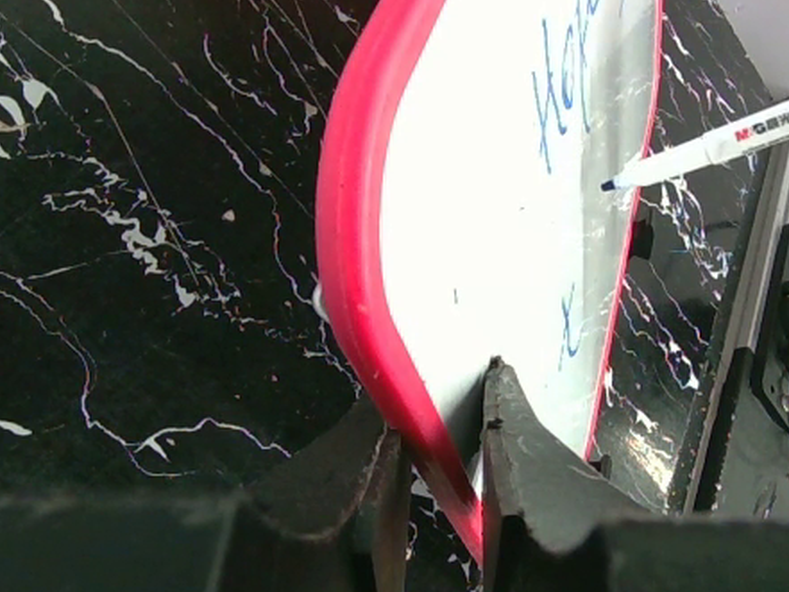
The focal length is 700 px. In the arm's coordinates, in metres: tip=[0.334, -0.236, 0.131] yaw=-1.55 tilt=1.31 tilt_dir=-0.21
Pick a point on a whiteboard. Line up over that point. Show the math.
Whiteboard: at (496, 93)
Going straight down, the gripper lands at: (209, 443)
Gap right in the image ~ -0.019 m (as if seen from straight overhead; perspective puts the point's pixel right of the landing spot)
Gap up in the image ~ 0.043 m
Image right, in the arm's axes = (cos(yaw), sin(yaw)) = (cos(-1.55), sin(-1.55)) = (0.021, -1.000)
Image up, in the arm's axes = (-sin(yaw), cos(yaw)) = (1.000, 0.021)
Move = gap right * image right + gap up * image up = -0.019 * (0.021, -1.000) + 0.043 * (1.000, 0.021) = (0.043, 0.020) m
Target = tip + move = (0.334, -0.236) + (0.043, 0.020) = (0.377, -0.216) m
Distance to move = sqrt(0.043**2 + 0.020**2) = 0.047 m
Already lined up (within 0.02 m)? 0.047 >= 0.02, so no
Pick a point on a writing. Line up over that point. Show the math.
Writing: at (551, 102)
Going straight down, the gripper lands at: (209, 443)
Gap right in the image ~ 0.018 m
Gap up in the image ~ 0.070 m
Image right, in the arm's axes = (cos(yaw), sin(yaw)) = (cos(-1.55), sin(-1.55)) = (0.021, -1.000)
Image up, in the arm's axes = (-sin(yaw), cos(yaw)) = (1.000, 0.021)
Move = gap right * image right + gap up * image up = 0.018 * (0.021, -1.000) + 0.070 * (1.000, 0.021) = (0.070, -0.017) m
Target = tip + move = (0.334, -0.236) + (0.070, -0.017) = (0.404, -0.253) m
Distance to move = sqrt(0.070**2 + (-0.017)**2) = 0.072 m
Already lined up (within 0.02 m)? 0.072 >= 0.02, so no
